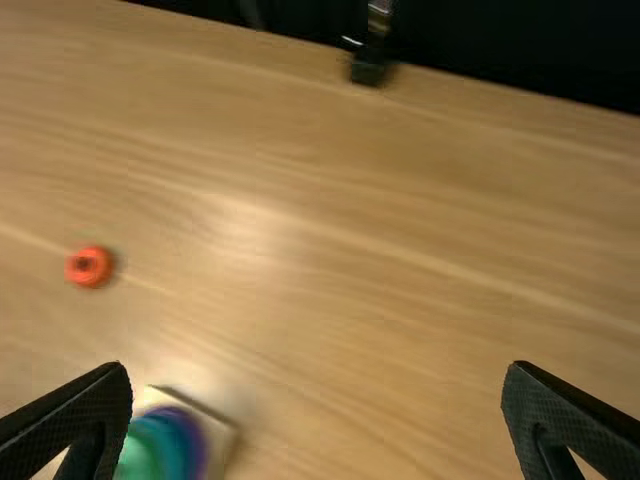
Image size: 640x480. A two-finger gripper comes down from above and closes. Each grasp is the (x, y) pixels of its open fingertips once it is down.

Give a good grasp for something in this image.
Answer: [[80, 296], [114, 243]]

